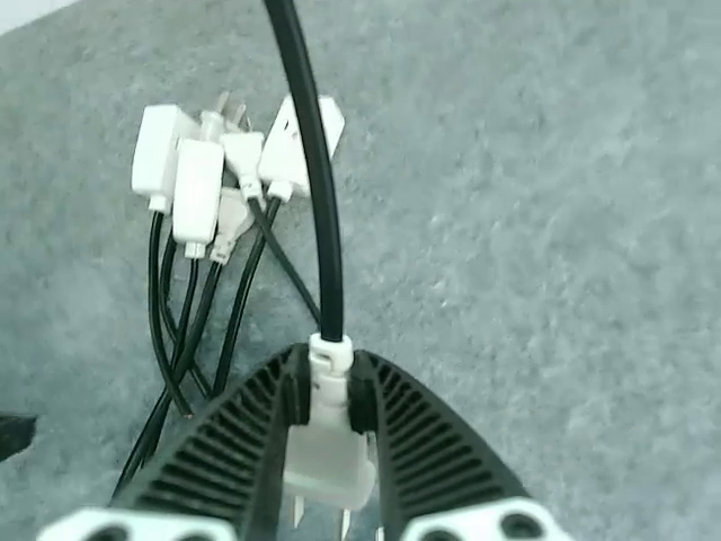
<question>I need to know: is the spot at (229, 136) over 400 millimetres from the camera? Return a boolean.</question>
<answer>False</answer>
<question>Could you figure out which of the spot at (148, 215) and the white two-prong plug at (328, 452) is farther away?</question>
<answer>The spot at (148, 215)</answer>
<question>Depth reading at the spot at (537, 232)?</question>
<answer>215 millimetres</answer>
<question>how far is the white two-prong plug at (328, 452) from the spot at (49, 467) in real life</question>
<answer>192 millimetres</answer>
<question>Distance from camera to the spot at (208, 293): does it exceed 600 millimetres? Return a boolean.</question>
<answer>False</answer>
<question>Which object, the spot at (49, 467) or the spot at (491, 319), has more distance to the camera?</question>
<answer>The spot at (49, 467)</answer>
